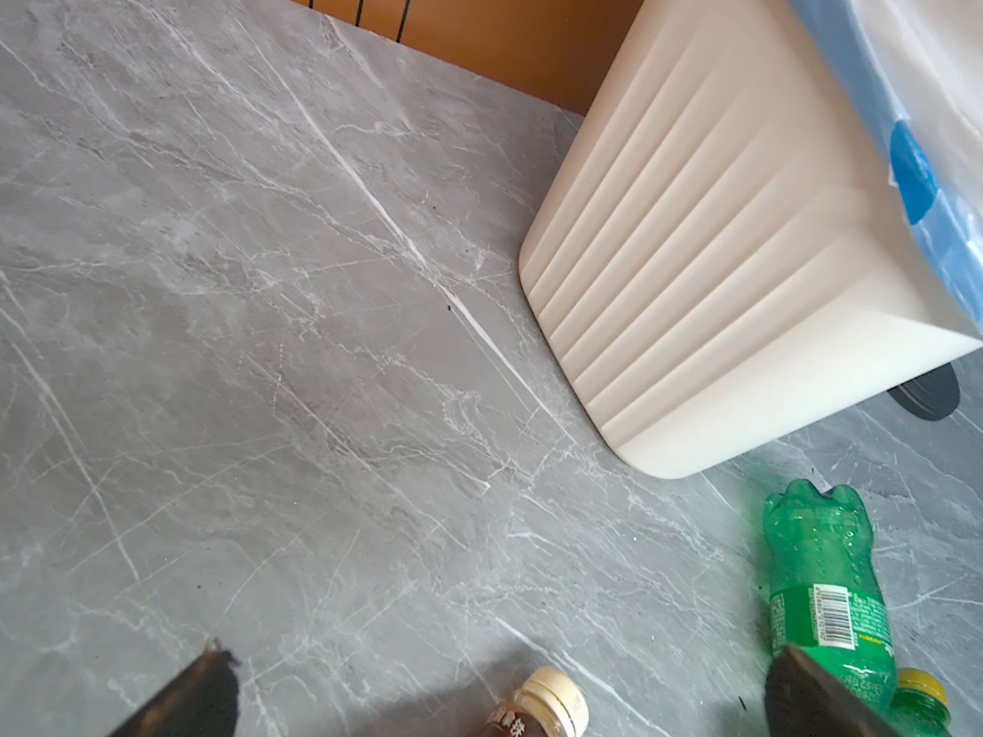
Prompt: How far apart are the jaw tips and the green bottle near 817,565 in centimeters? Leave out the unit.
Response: 30.4

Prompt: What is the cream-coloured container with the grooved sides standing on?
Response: It is standing on a grey marble-patterned surface.

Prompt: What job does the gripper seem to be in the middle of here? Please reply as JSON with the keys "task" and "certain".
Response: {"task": "probably picking up bottles to put in the bin", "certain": false}

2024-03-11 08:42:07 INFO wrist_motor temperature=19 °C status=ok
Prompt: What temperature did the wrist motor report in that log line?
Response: 19 °C

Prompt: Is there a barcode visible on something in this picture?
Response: Yes, there is.

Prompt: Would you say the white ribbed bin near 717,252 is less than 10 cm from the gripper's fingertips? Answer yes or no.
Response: no

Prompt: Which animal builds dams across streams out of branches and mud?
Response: Beavers build dams across streams out of branches and mud.

